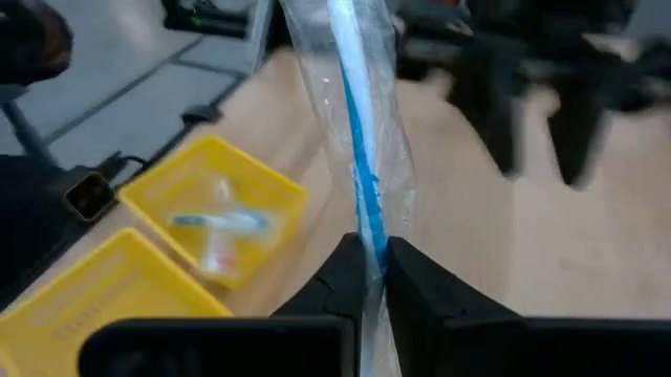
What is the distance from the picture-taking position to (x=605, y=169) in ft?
1.272

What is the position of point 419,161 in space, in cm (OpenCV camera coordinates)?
(10.1, -3.4, 41.4)

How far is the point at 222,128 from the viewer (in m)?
0.480

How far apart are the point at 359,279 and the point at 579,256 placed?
334 mm

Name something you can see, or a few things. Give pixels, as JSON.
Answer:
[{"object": "clear wrapper", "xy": [356, 136]}]

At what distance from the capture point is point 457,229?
345mm

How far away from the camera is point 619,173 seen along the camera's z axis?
15.03 inches

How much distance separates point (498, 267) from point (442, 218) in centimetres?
7.1

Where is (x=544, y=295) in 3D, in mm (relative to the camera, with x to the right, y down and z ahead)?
(182, 93, 295)

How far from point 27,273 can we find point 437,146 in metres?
0.472

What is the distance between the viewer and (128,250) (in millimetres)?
313

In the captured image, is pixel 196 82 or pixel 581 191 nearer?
pixel 581 191

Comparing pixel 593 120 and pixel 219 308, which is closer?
pixel 593 120

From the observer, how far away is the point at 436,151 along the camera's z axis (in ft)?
1.388

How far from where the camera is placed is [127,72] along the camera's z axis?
88.96 inches

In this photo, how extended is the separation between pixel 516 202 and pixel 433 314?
1.156ft

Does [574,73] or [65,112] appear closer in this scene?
[574,73]

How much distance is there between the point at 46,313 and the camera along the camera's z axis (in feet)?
0.890
